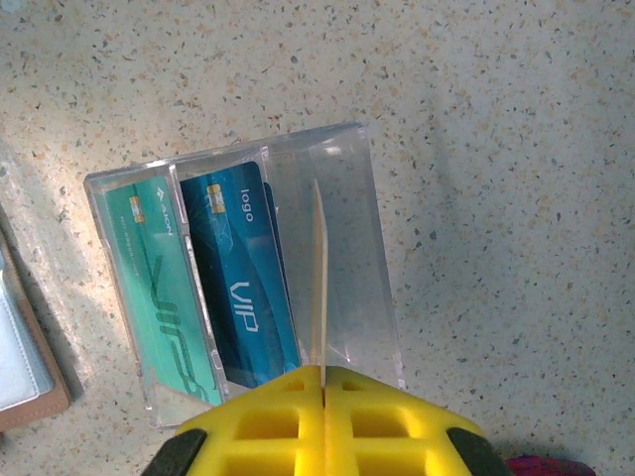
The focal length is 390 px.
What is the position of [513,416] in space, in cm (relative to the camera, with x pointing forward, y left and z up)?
(22.0, -11.1, -10.0)

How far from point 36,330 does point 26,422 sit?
1.98 inches

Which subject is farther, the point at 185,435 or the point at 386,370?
the point at 386,370

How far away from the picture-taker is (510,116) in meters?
0.194

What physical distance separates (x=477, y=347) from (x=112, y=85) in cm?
22.5

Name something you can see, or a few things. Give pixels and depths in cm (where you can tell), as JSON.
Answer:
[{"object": "teal credit card", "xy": [160, 288], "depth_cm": 16.1}, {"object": "yellow-tan card", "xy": [317, 279]}, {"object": "clear plastic case", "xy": [347, 169]}]

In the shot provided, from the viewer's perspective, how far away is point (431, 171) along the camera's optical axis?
0.195 meters

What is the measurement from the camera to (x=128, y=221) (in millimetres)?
164

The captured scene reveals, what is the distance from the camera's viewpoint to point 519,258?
20.6cm

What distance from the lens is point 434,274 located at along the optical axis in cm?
20.3

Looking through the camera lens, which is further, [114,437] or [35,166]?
[114,437]

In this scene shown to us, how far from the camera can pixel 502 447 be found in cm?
22.2

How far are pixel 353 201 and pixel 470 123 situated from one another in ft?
0.232

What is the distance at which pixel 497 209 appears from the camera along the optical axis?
20.1cm

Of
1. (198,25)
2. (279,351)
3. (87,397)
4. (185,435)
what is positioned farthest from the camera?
(87,397)

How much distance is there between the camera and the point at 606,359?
22.0 centimetres

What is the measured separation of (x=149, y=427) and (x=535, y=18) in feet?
0.933

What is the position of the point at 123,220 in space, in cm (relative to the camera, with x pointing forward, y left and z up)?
(16.7, 8.4, 0.9)
